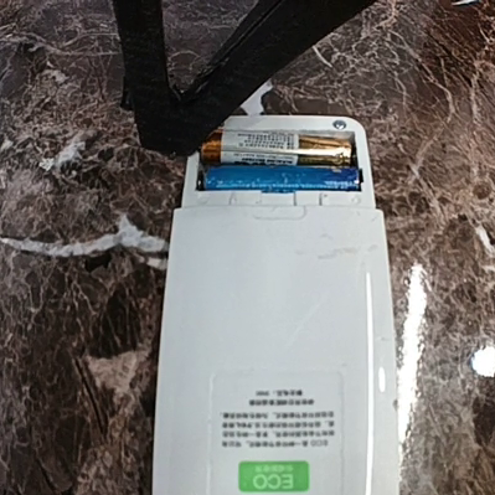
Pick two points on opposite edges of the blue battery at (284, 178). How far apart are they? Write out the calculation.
Real span: about 4.2 cm
Endpoints: (204, 178), (359, 178)
Apparent span = 359 - 204 = 155 px
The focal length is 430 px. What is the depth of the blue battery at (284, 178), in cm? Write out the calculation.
Depth = focal length * real span / apparent span = 430 * 4.2 / 155 = 11.7 cm
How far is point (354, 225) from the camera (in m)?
0.10
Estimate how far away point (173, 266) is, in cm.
10.1
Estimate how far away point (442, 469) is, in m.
0.10
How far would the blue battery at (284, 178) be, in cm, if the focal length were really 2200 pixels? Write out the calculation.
Depth = focal length * real span / apparent span = 2200 * 4.2 / 155 = 59.6 cm
